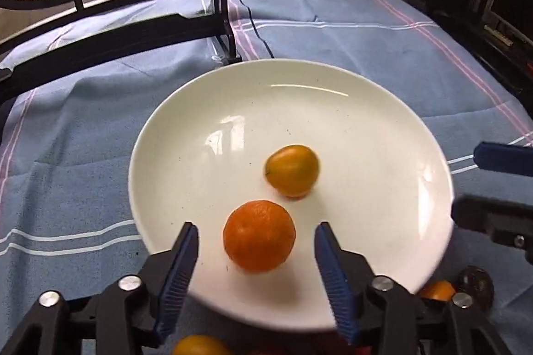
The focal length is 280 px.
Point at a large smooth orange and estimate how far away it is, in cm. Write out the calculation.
Pixel: (260, 229)
Edge pixels: (233, 261), (285, 210)
Size in the image = sqrt((285 - 233)**2 + (261 - 210)**2) = 73 px
True size ~ 4.4 cm
Distance from the camera = focal length * true size / size in the image = 280 * 4.4 / 73 = 16.9 cm
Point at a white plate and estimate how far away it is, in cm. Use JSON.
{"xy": [383, 190], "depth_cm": 21.9}
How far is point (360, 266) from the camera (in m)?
0.082
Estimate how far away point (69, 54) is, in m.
0.283
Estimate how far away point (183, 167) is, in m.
0.226
